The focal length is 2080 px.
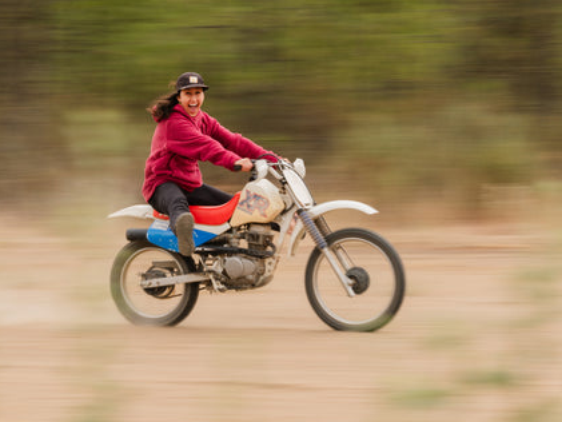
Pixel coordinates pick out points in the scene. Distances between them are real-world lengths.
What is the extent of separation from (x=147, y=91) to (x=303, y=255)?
602cm

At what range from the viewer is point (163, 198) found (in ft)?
46.2

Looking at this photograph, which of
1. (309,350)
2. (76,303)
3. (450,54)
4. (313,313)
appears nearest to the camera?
(76,303)

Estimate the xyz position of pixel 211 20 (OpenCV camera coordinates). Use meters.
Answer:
(-0.81, -2.21, 24.18)

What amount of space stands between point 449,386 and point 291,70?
18105mm

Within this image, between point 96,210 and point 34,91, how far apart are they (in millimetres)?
19960

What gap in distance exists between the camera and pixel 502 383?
681 cm

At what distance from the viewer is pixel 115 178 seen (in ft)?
24.0

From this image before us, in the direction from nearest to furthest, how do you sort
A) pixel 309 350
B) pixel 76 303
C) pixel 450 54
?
pixel 76 303, pixel 309 350, pixel 450 54

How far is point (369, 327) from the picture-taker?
1359 cm

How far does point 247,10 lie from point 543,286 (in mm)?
17642

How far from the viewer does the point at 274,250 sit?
1413cm

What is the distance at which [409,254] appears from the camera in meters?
19.5

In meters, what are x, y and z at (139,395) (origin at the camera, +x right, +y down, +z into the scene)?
(-0.66, 0.86, 9.71)

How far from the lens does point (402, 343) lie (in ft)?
42.3

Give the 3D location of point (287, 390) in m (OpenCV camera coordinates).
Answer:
(0.04, 0.95, 10.98)

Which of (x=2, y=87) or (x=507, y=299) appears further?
(x=2, y=87)

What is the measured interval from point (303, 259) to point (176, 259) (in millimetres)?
4675

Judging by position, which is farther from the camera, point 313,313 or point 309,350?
point 313,313

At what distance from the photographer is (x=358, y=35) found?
23.7m

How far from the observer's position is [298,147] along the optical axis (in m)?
24.8

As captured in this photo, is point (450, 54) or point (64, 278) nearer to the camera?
point (64, 278)

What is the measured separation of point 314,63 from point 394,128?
149 centimetres
